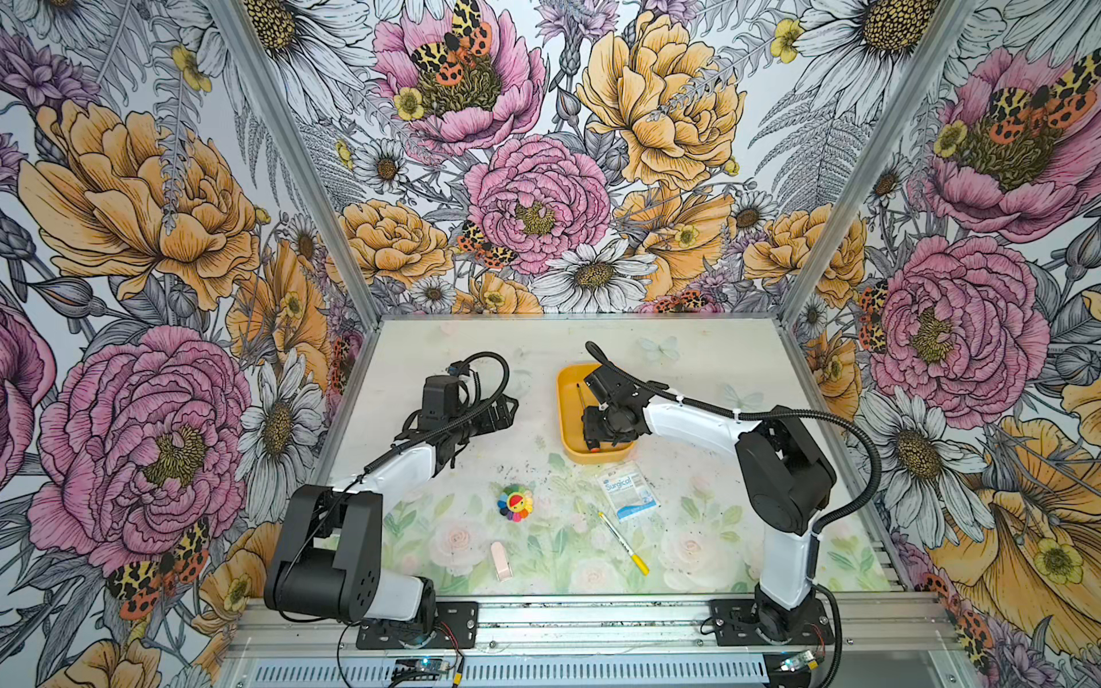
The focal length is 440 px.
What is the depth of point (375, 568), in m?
0.477
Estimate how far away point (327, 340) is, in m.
1.048
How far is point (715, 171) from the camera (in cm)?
96.3
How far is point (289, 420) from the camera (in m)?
0.902
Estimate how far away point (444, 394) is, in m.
0.711
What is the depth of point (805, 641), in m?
0.734
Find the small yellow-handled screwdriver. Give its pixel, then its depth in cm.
(640, 565), 81.5 cm
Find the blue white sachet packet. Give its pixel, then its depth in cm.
(629, 496), 90.5 cm
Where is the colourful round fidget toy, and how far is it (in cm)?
(515, 503), 88.0 cm
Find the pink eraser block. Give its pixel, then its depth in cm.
(498, 552), 80.5 cm
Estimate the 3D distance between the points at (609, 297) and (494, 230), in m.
0.375
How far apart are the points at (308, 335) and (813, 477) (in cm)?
99.1
